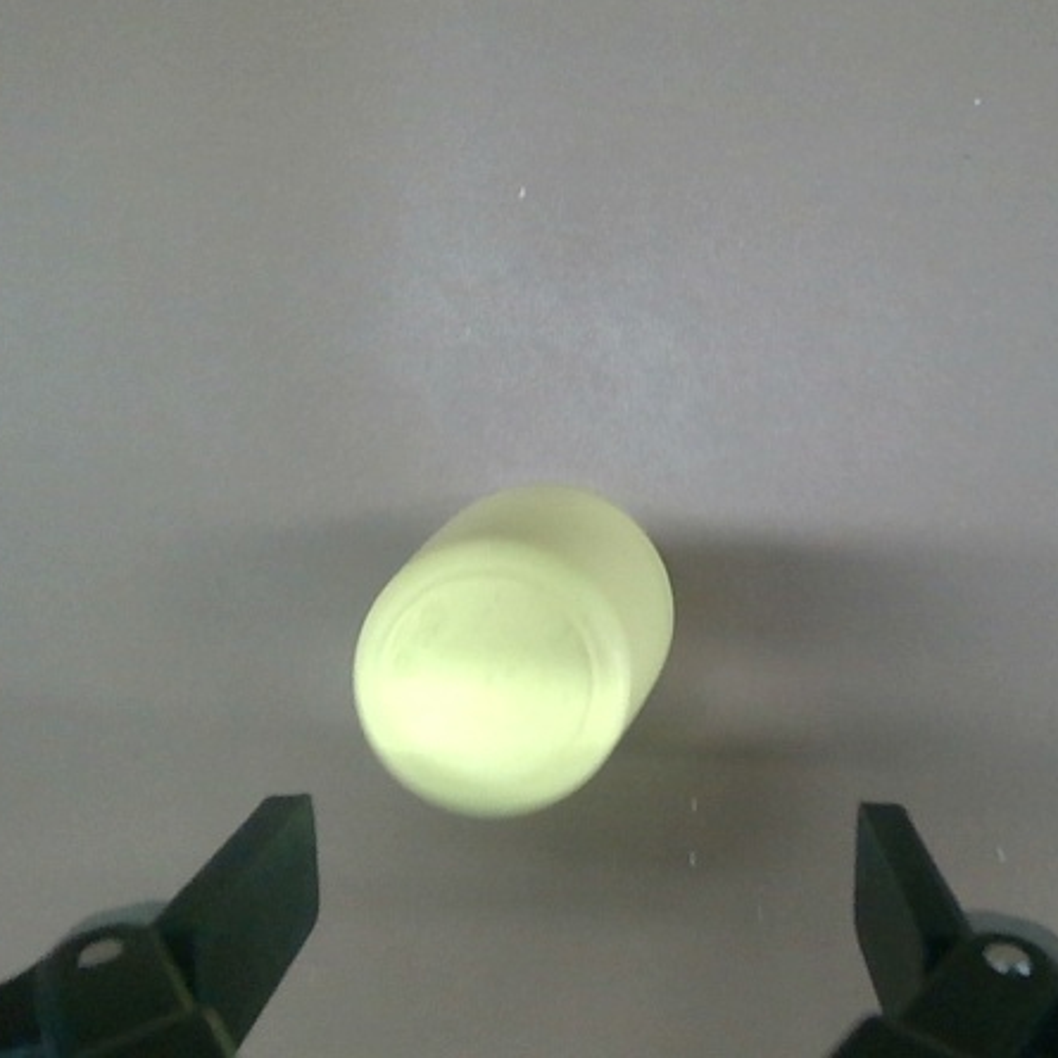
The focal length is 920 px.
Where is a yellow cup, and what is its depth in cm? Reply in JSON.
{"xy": [514, 647], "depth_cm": 18.3}
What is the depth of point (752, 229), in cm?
26.4
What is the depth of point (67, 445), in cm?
26.9
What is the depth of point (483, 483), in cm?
26.7
